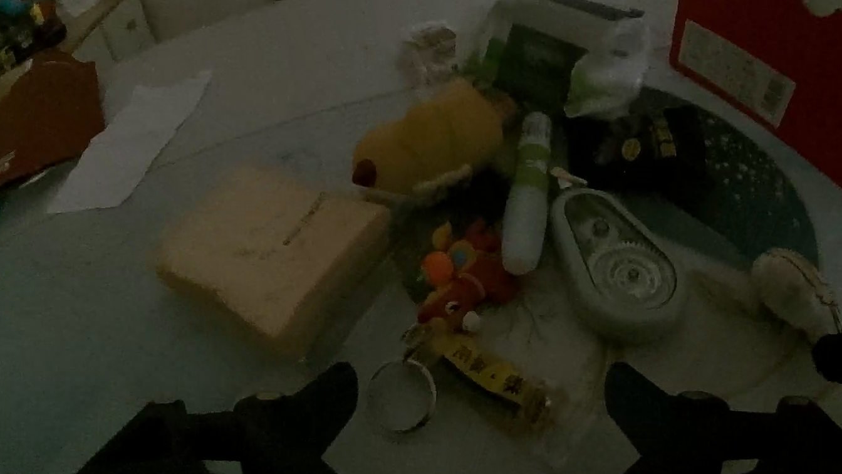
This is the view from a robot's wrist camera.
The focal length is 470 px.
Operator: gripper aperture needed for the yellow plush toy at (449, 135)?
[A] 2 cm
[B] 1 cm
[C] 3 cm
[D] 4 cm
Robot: [D]
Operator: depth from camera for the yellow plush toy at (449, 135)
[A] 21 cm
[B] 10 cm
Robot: [A]
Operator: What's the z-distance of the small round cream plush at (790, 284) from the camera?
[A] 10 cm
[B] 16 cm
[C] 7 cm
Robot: [B]
